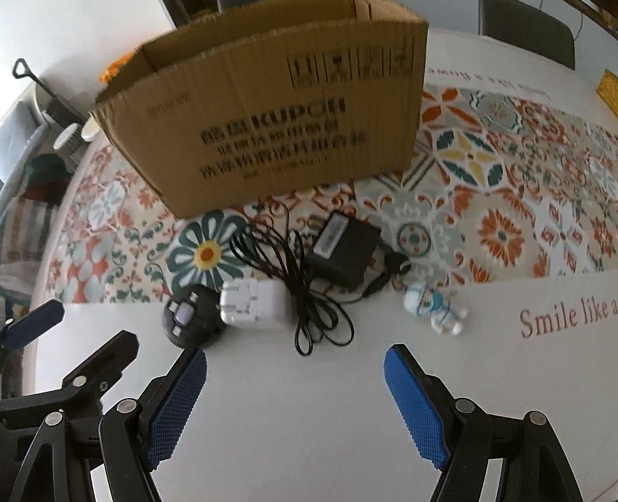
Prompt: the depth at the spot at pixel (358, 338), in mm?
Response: Roughly 198 mm.

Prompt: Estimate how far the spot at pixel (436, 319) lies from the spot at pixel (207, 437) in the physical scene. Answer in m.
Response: Just about 0.198 m.

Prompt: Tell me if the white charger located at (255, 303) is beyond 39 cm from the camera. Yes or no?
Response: no

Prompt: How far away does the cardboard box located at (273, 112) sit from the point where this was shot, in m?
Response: Somewhere near 0.174 m.

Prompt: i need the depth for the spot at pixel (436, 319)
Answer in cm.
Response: Roughly 18.2 cm from the viewpoint.

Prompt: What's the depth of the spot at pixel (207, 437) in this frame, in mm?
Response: Close to 176 mm.

